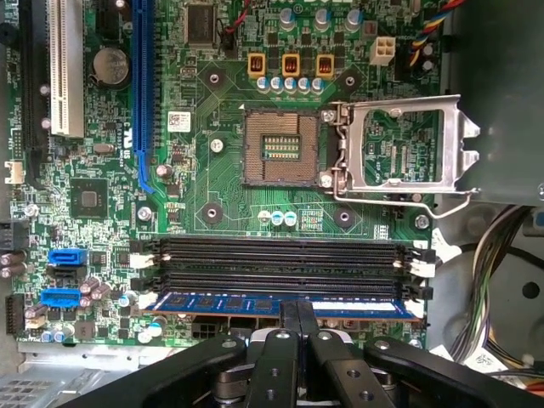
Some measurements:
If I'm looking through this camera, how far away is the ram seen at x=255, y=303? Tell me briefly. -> The depth is 17.9 centimetres.
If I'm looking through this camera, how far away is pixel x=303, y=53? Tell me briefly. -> The depth is 18.4 centimetres.
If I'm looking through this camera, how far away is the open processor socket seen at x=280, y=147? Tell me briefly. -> The depth is 18.7 centimetres.
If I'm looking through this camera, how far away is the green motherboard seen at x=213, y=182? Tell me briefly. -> The depth is 19.0 centimetres.
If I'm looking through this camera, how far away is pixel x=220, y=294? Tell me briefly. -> The depth is 18.9 centimetres.
